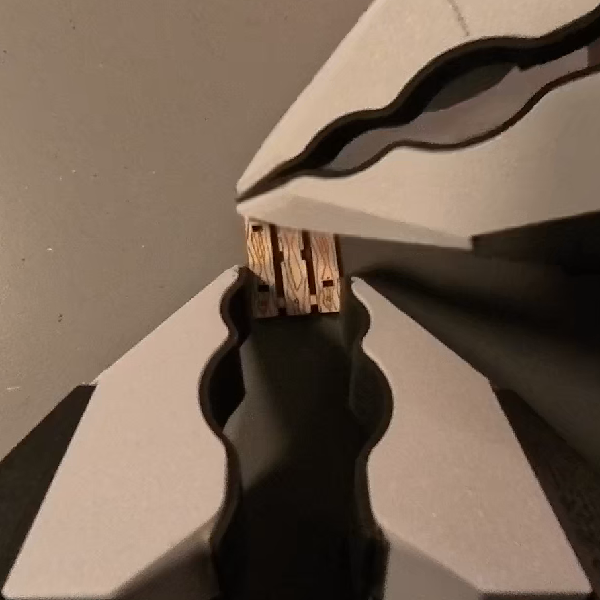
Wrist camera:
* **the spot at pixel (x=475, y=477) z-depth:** 7.7 cm.
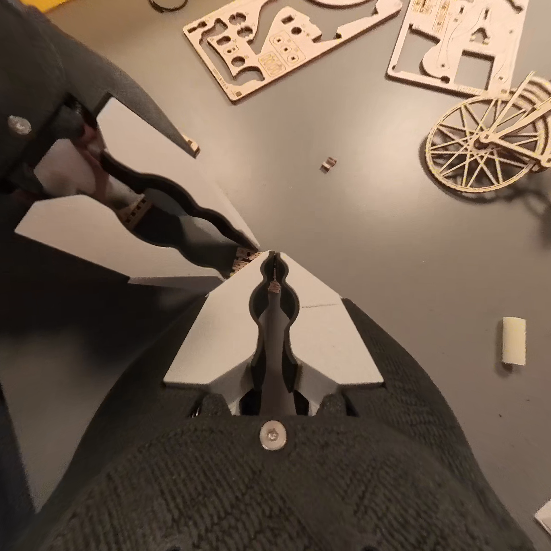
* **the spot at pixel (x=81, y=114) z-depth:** 10.1 cm.
